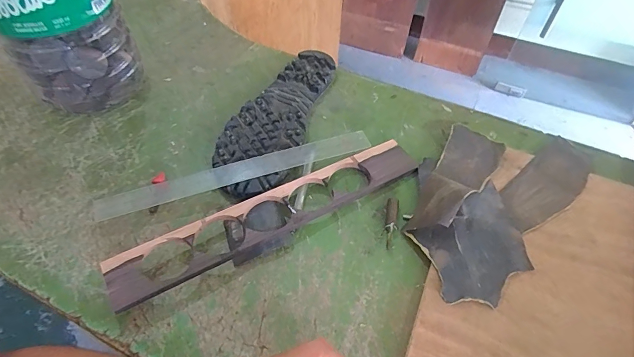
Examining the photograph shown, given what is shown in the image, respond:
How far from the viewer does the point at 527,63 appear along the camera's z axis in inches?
89.26

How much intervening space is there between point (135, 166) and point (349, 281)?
0.28 m

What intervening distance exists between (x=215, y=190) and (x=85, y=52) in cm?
22.0

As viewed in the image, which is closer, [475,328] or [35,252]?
[475,328]

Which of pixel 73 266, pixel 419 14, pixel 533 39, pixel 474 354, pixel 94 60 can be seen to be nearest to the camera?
pixel 474 354

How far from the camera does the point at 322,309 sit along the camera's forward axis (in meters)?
0.35

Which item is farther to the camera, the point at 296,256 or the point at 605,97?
the point at 605,97

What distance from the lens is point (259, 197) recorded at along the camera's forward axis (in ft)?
1.32

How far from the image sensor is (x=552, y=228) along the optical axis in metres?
0.40

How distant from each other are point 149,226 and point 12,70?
35.6 cm

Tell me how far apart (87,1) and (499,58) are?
7.889 ft

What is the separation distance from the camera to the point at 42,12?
37.5cm

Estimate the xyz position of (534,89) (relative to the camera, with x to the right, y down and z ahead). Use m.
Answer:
(1.274, -0.521, 2.207)

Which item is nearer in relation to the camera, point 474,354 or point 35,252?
point 474,354

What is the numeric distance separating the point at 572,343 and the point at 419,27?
234.5cm

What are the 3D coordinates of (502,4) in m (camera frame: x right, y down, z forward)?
(1.038, -0.973, 2.112)

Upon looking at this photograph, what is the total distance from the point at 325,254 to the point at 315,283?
0.106 feet

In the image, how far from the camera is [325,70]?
1.810 feet

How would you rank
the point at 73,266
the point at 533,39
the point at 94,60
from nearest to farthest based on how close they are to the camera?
the point at 73,266, the point at 94,60, the point at 533,39

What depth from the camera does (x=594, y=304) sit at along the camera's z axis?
0.35 metres

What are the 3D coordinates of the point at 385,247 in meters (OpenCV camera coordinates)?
(0.071, 0.071, 0.387)

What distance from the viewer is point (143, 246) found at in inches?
13.77

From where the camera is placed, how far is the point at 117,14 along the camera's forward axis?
461 mm
